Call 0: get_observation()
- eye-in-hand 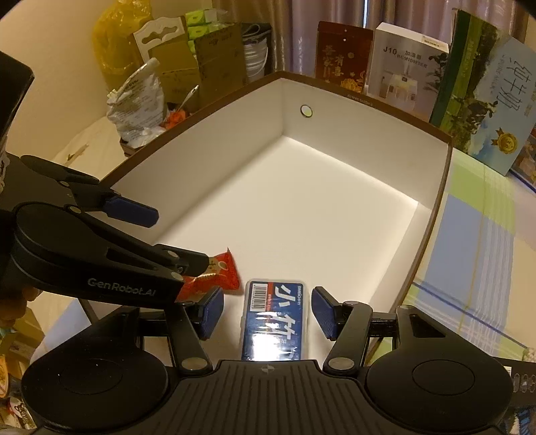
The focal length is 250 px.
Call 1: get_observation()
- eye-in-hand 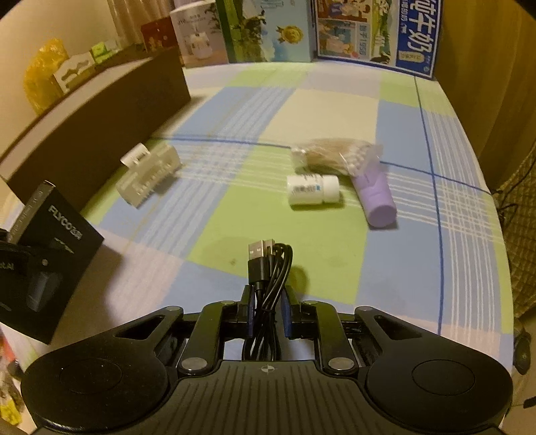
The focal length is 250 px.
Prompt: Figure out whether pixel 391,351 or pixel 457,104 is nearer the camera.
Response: Pixel 391,351.

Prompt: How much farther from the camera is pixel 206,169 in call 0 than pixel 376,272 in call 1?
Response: 4.4 inches.

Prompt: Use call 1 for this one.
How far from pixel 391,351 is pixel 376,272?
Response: 5.6 inches.

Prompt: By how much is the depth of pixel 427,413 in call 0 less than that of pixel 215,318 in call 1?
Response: 1.9 inches.

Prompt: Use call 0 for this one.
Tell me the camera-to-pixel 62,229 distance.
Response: 3.1 inches.

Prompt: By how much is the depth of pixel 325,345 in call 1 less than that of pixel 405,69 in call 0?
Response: 10.1 inches.

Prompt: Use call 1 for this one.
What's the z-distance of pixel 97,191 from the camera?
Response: 11.8 inches.

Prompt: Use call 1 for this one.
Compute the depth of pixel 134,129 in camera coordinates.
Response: 12.8 inches.

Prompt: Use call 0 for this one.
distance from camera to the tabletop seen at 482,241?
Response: 10.2 inches.

